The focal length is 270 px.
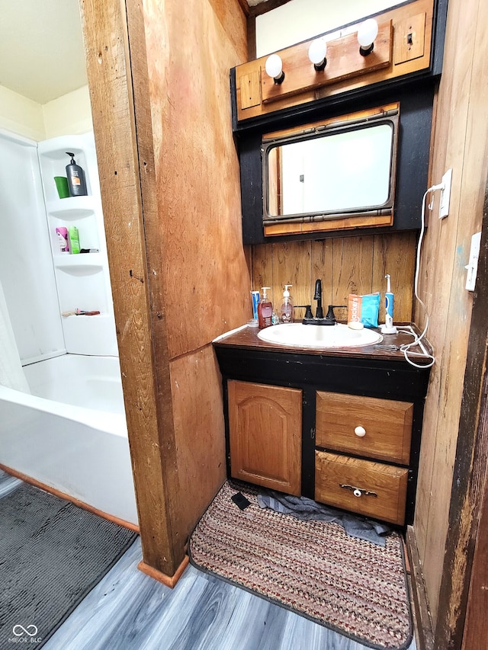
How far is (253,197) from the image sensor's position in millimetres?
1473

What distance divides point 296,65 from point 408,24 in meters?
0.43

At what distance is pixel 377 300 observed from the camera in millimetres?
1379

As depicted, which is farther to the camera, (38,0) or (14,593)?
(38,0)

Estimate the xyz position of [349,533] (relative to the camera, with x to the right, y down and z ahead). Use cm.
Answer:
(47, 92, 119)

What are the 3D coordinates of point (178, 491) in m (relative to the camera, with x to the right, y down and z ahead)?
(-0.26, 0.66, 1.06)

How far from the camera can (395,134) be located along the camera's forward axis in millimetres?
1166

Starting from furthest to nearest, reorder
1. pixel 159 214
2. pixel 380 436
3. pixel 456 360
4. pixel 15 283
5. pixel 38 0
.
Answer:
pixel 15 283, pixel 38 0, pixel 380 436, pixel 159 214, pixel 456 360

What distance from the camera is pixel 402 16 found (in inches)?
40.9

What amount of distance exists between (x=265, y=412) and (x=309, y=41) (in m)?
1.66

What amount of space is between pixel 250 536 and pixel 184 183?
59.6 inches

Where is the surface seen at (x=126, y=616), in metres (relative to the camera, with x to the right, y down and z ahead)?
(-0.41, 1.02, 0.94)

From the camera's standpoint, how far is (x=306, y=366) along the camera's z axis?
115 cm

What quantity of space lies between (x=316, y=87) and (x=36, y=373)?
2527mm

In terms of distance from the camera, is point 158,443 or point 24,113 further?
point 24,113

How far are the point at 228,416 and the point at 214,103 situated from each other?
1.48 meters

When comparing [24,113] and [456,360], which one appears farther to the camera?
[24,113]

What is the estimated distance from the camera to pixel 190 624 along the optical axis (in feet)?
2.98

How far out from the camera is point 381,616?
90cm

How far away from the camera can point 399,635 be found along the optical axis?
33.8 inches

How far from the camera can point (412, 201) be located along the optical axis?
1188 mm

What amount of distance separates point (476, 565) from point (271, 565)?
32.8 inches

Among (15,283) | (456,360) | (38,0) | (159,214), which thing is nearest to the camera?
(456,360)
